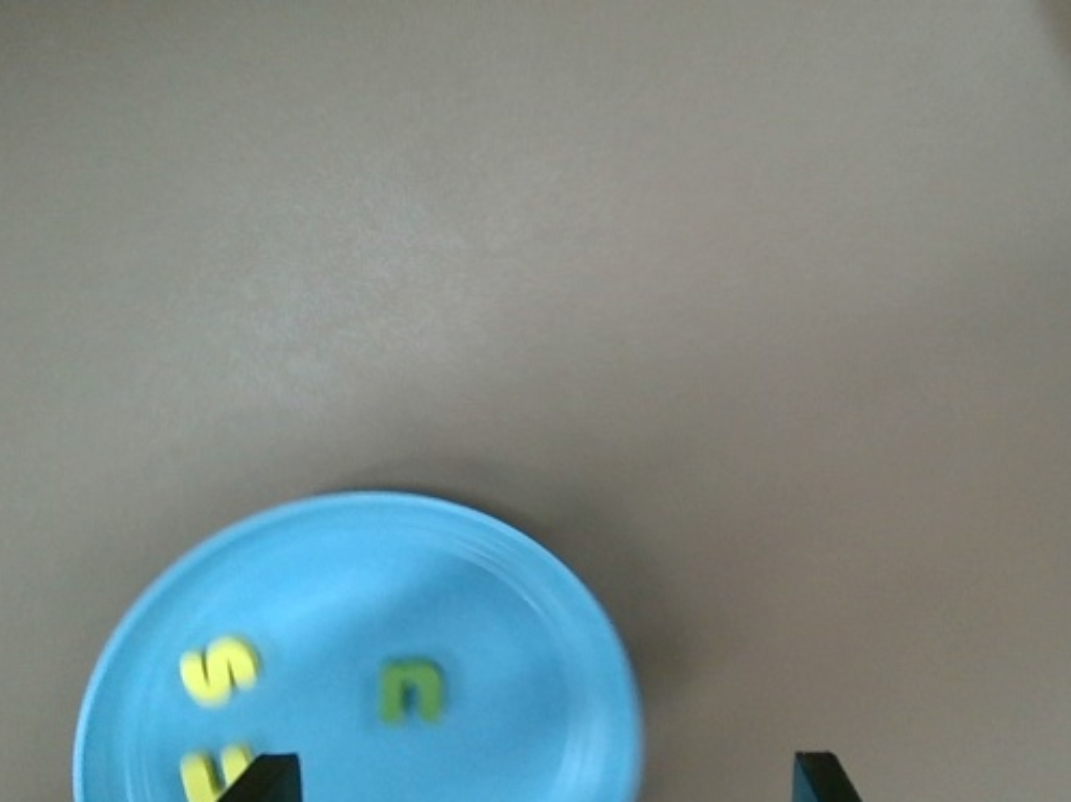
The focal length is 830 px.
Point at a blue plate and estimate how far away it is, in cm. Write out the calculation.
Position in the image: (389, 637)
Opposite edges: (80, 726), (638, 726)
Apparent size = 638 - 80 = 558 px
True size ≈ 19.5 cm
Depth = focal length · true size / apparent size = 830 · 19.5 / 558 = 29.0 cm
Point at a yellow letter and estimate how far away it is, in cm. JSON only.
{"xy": [217, 670], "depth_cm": 30.0}
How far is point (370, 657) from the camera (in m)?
0.31
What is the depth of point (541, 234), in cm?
32.0
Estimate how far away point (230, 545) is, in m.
0.29
